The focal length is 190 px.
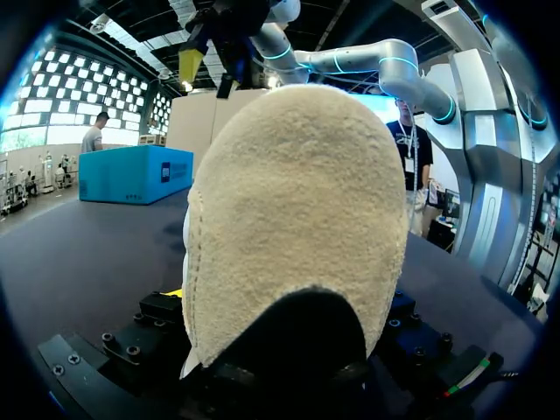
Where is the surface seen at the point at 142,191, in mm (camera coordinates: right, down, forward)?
(-316, -54, 343)

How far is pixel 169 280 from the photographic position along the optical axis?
14.0 cm

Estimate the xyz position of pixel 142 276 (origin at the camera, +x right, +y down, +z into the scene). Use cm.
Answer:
(-12.7, 5.8, 13.2)

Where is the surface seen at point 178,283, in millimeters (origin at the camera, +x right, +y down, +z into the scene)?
(-89, 61, 140)

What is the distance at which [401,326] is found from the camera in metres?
0.053

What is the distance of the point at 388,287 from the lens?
0.173 ft

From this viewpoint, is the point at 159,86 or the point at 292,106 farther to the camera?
the point at 159,86

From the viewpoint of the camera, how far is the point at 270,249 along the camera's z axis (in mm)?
50

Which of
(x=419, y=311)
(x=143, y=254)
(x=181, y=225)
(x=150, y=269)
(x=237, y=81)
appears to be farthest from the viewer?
(x=181, y=225)

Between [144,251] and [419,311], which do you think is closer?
[419,311]

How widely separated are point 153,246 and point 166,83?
729.3 cm

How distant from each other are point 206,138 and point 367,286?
258.1 centimetres

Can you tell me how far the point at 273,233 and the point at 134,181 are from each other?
0.448 m

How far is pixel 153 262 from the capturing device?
0.159 metres

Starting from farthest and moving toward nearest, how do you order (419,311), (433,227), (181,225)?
(433,227)
(181,225)
(419,311)

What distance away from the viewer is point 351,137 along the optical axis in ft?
0.166

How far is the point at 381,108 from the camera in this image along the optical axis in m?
1.619

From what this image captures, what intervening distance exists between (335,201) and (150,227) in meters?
0.295

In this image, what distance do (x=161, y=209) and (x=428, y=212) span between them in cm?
315.2

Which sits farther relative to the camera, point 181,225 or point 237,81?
point 181,225

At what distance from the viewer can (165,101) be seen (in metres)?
4.713

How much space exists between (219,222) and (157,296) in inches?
2.21

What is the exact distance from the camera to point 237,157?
5.3 centimetres
